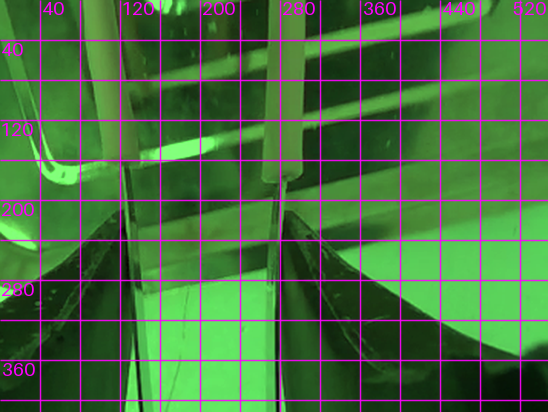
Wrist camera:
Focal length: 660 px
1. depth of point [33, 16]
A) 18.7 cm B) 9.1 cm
A) 18.7 cm
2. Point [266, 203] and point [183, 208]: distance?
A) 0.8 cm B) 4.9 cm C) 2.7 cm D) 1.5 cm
C) 2.7 cm
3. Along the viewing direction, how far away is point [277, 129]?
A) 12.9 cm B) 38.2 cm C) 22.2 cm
A) 12.9 cm
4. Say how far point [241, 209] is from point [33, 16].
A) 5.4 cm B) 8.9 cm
B) 8.9 cm
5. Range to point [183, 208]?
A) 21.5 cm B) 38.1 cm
A) 21.5 cm
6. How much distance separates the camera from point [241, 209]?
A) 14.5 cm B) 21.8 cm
B) 21.8 cm
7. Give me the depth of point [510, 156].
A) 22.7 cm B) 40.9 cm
A) 22.7 cm
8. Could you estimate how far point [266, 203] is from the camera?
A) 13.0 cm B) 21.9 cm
B) 21.9 cm
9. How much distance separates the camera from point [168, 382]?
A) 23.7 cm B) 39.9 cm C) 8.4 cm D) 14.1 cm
A) 23.7 cm
